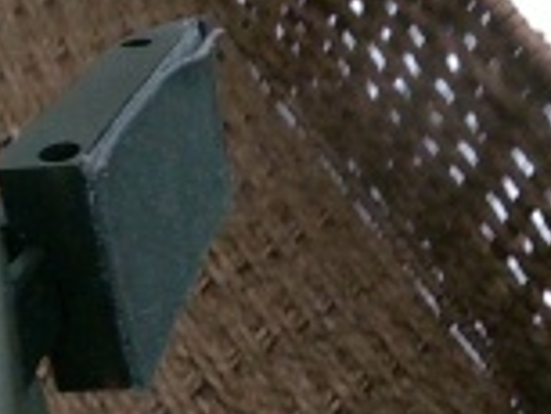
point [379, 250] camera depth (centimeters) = 25.9
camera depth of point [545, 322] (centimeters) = 19.6
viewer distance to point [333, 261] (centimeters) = 25.7
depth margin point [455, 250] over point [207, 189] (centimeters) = 11.5
